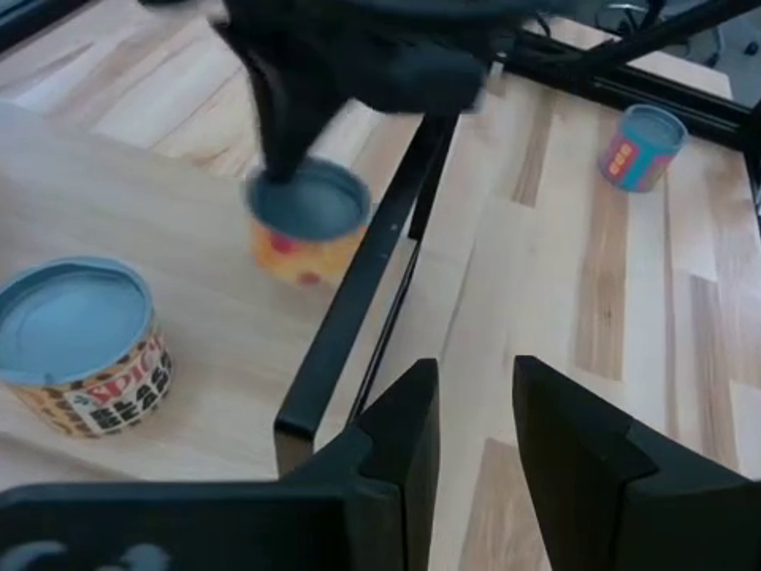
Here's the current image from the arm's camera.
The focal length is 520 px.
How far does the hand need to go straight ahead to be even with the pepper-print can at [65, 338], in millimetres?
Roughly 99 mm.
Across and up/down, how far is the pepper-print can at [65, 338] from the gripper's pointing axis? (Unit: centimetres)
Left: 16 cm / down: 4 cm.
